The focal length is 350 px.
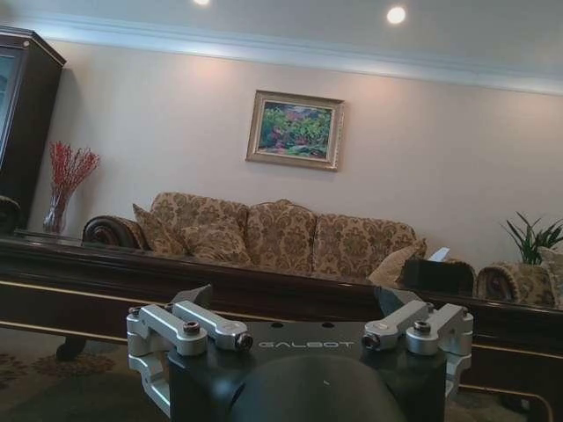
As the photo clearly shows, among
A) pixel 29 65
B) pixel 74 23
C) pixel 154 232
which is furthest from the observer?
pixel 74 23

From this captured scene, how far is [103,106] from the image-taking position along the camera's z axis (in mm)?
3074

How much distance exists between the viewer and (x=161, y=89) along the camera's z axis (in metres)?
3.091

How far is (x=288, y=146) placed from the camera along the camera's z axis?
299.2 cm

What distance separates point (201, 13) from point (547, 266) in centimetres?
302.0

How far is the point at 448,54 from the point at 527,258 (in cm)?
182.8

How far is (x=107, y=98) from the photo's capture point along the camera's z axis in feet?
10.119

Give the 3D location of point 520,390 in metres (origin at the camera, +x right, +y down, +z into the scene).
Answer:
(0.555, 0.405, 0.776)

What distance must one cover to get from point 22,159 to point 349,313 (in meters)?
3.074

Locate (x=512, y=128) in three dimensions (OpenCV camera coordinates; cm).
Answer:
(206.5, -74.4, 298.5)

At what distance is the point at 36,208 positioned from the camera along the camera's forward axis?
2948mm

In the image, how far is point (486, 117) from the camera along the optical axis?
300.4 centimetres

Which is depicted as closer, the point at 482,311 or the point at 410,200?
the point at 482,311

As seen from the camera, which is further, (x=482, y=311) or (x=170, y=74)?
(x=170, y=74)

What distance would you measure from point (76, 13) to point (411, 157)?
128.79 inches

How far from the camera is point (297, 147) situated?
2.989 metres

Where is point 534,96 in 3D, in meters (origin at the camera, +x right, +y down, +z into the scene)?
(2.291, -1.045, 3.028)

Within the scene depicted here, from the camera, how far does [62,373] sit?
4.352 feet

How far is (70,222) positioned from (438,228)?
3114 mm

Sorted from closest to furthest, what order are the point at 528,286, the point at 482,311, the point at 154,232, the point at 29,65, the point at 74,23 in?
the point at 482,311 < the point at 528,286 < the point at 154,232 < the point at 29,65 < the point at 74,23

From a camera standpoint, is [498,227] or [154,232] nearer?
[154,232]

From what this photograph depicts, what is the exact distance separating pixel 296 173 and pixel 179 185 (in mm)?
1009

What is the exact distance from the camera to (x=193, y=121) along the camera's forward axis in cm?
304.1
